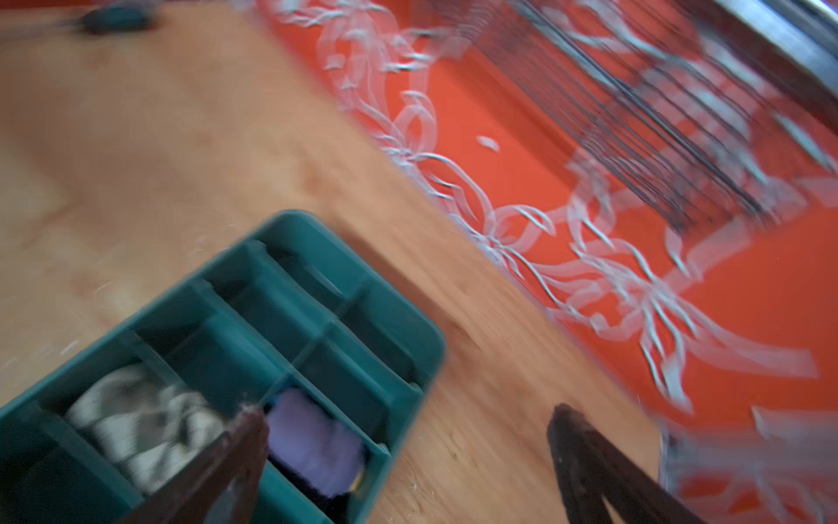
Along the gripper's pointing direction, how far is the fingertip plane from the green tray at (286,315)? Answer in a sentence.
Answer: In the pointing direction, the distance still to close between the jaws and the green tray at (286,315) is 22.6 cm.
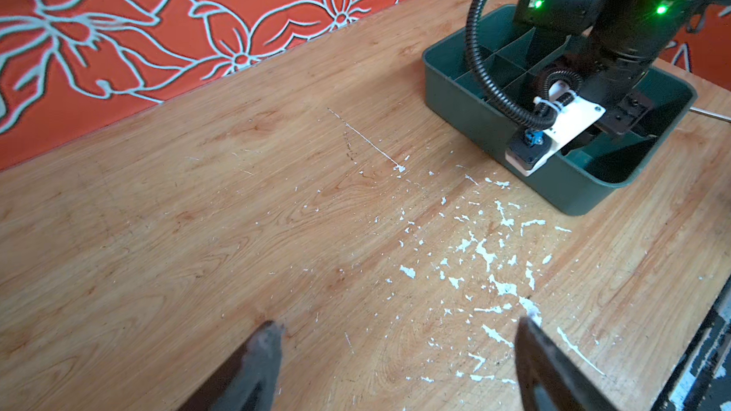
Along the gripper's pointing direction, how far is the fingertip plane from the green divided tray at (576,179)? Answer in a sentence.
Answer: In the pointing direction, the distance still to close between the jaws and the green divided tray at (576,179) is 23.0 cm.
